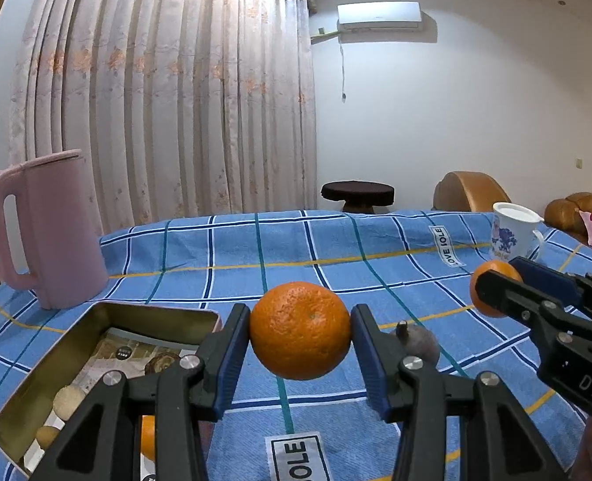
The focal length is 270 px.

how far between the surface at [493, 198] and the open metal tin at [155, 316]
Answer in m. 1.52
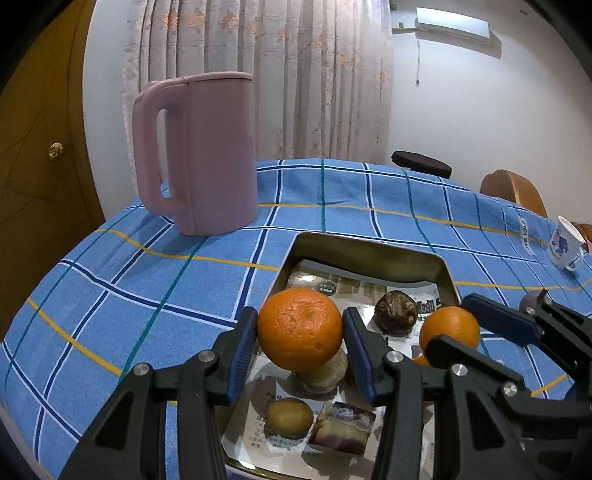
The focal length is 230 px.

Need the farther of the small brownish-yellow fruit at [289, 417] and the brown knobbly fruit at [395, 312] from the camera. brown knobbly fruit
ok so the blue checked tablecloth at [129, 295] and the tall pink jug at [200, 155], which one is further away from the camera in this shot tall pink jug
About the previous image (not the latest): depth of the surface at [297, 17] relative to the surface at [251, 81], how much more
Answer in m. 0.31
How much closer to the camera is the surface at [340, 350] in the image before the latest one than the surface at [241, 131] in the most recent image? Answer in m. 0.14
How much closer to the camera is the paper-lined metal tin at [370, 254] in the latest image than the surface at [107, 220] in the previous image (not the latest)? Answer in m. 0.67
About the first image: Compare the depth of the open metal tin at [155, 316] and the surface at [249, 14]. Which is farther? surface at [249, 14]
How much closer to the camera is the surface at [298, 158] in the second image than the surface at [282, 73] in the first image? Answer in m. 0.53
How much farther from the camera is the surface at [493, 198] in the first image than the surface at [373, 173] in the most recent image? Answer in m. 0.77
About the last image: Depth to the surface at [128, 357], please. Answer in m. 0.13
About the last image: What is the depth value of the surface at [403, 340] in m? 0.17
